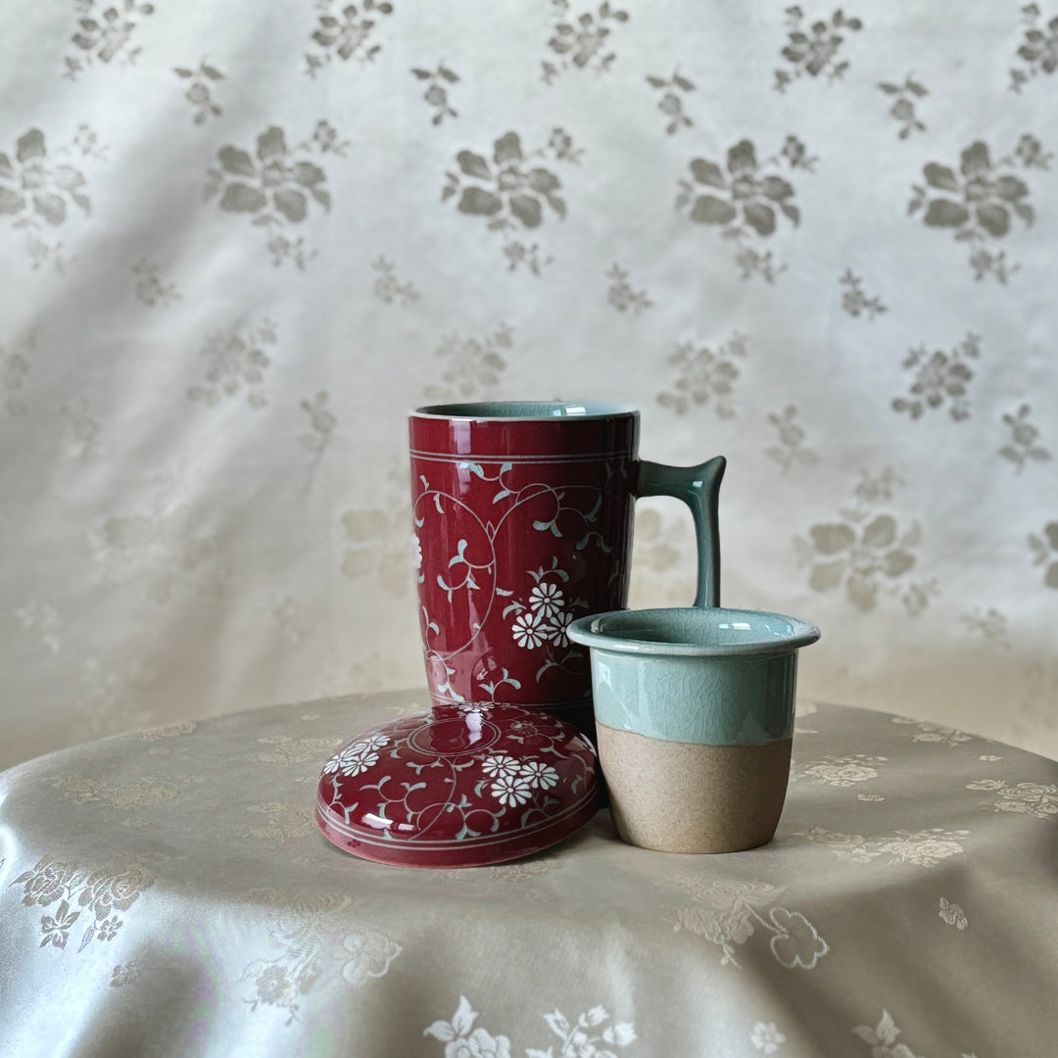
Q1. Work out how long the ceramic lid at <458, 786> is. Report lengths in cm. No need to be exact. Reply in plain English.
A1. At full length, the ceramic lid at <458, 786> measures close to 9 cm.

Q2. Teleop here, how wide is the red ceramic mug so I can set the jaws? Report lengths in cm. No need to be exact. Reply in plain English.
A2. The physical width of the red ceramic mug comes out to 12 cm.

